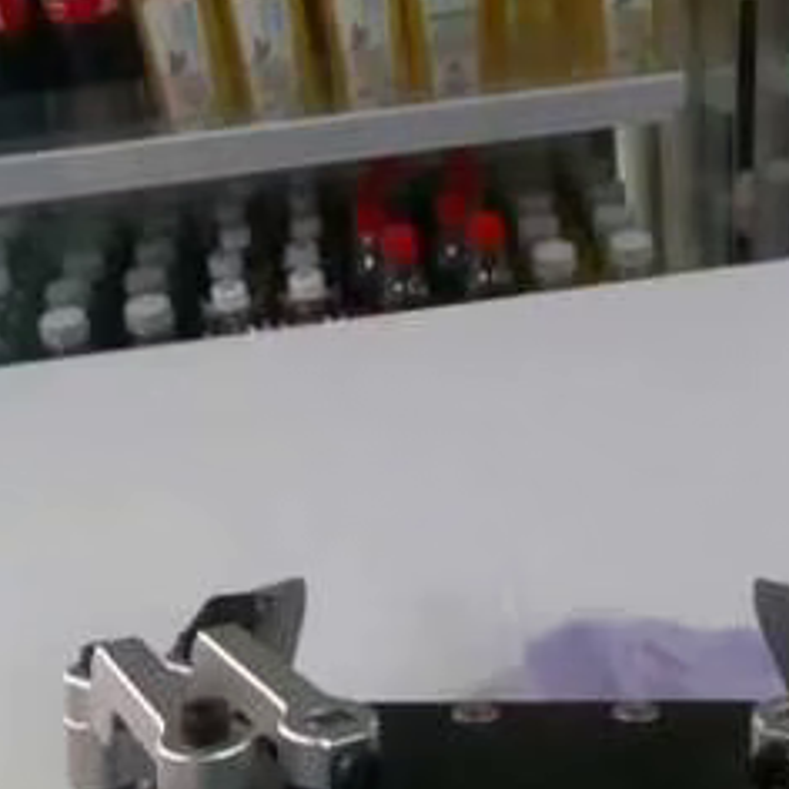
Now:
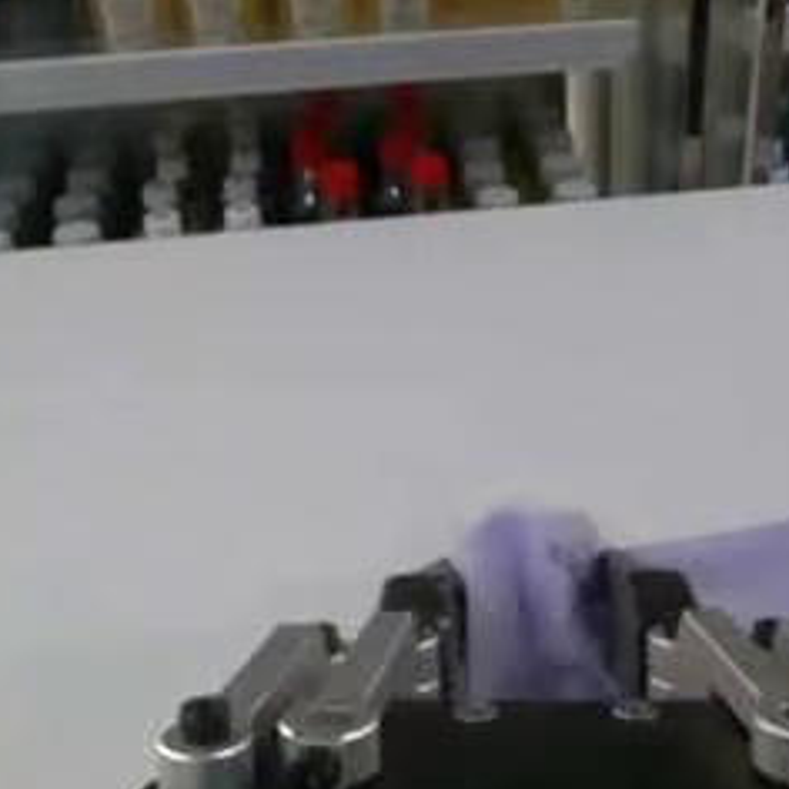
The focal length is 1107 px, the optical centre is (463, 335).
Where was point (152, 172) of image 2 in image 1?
[216, 242]
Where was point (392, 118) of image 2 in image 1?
[447, 175]
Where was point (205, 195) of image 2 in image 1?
[268, 262]
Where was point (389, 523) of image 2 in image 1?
[483, 606]
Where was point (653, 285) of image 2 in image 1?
[719, 357]
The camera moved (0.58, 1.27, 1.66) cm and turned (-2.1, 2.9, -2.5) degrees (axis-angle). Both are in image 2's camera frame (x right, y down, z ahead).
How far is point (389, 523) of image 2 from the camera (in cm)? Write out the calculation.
In image 1: (483, 606)
Lens distortion: small
With the camera's turn undone = (483, 606) rotated by (2.1, -2.9, 2.5) degrees = (416, 563)
Disparity in y = 563 - 523 = 40 px
Pixels from centre = 563 - 335 = 228 px
Depth = (focal length · move down - pixels from centre · move ahead) / disparity = (1107 · 1.27 - 228 · 1.66) / 40 = (1405.89 - 378.48) / 40 = 1027.41 / 40 = 25.7 cm
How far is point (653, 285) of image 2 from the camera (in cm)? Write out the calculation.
In image 1: (719, 357)
Lens distortion: small
With the camera's turn undone = (719, 357) rotated by (2.1, -2.9, 2.5) degrees = (660, 326)
Disparity in y = 326 - 285 = 41 px
Pixels from centre = 326 - 335 = -9 px
Depth = (focal length · move down - pixels from centre · move ahead) / disparity = (1107 · 1.27 - (-9) · 1.66) / 41 = (1405.89 - (-14.94)) / 41 = 1420.83 / 41 = 34.7 cm
